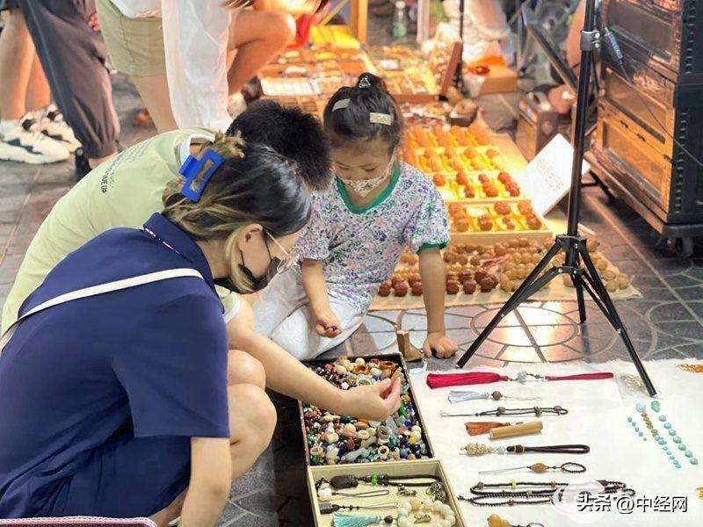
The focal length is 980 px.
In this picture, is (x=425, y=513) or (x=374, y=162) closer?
(x=425, y=513)

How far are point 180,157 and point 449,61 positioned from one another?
11.4ft

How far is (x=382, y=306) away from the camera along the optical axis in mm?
3492

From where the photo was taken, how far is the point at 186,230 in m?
1.81

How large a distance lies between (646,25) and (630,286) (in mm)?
979

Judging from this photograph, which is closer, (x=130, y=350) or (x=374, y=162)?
(x=130, y=350)

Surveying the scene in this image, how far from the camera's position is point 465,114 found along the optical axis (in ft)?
16.8

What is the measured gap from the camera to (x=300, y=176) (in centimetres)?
200

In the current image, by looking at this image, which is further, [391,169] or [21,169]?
[21,169]

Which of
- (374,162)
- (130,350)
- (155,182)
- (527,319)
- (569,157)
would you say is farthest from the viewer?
(569,157)

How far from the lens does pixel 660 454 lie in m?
2.60

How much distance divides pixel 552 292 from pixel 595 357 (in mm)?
463

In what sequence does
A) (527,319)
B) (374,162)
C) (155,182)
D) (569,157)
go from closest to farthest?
1. (155,182)
2. (374,162)
3. (527,319)
4. (569,157)

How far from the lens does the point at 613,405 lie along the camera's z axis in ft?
9.29

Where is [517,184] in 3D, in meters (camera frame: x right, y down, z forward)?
(0.73, -0.35, 4.29)

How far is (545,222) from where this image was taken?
13.3ft

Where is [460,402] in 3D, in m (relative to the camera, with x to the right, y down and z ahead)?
(0.32, 0.41, 2.85)

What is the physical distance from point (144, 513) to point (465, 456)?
3.25 ft

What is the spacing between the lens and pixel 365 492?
2395mm

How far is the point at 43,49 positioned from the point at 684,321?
9.32ft

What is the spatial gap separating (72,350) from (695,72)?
256cm

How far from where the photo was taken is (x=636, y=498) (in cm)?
242

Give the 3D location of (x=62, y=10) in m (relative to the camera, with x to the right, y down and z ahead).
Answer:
(-1.22, -1.07, 4.14)
